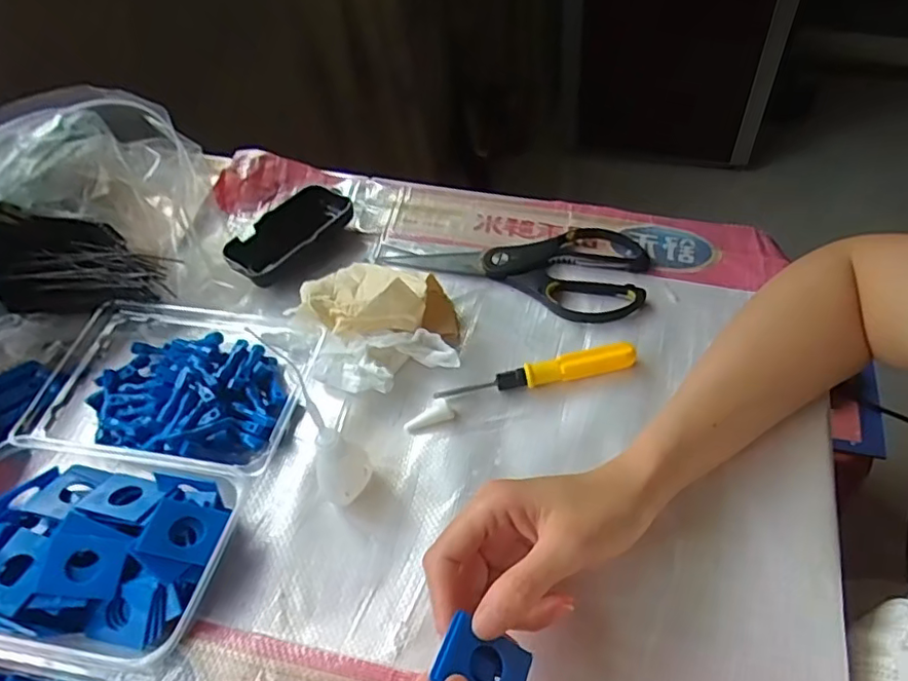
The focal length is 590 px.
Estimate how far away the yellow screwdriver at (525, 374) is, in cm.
42.1
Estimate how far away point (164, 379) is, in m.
0.395
